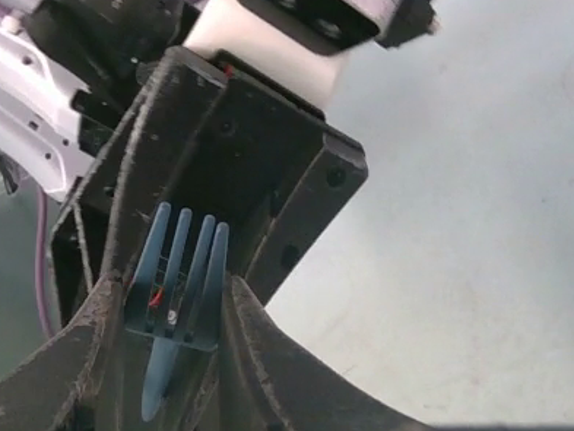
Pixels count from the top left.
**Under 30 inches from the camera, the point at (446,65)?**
Yes.

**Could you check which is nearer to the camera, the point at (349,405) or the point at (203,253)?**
That would be the point at (349,405).

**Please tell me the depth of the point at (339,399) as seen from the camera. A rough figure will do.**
Roughly 3 inches.

